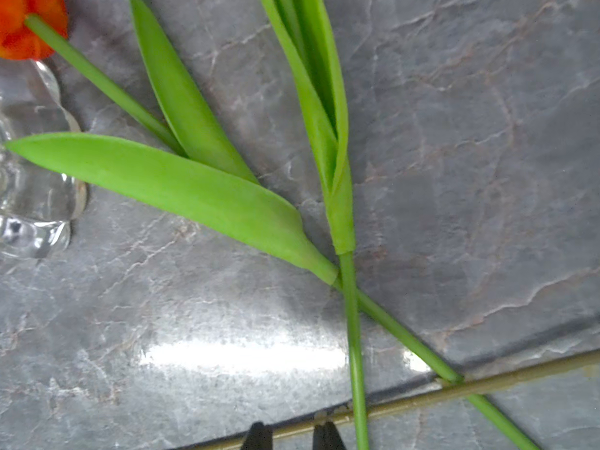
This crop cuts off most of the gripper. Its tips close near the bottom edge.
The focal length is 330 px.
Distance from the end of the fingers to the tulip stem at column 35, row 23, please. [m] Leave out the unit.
0.144
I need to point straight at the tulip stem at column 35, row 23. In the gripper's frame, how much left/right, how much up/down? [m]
0.081 to the left; 0.103 up
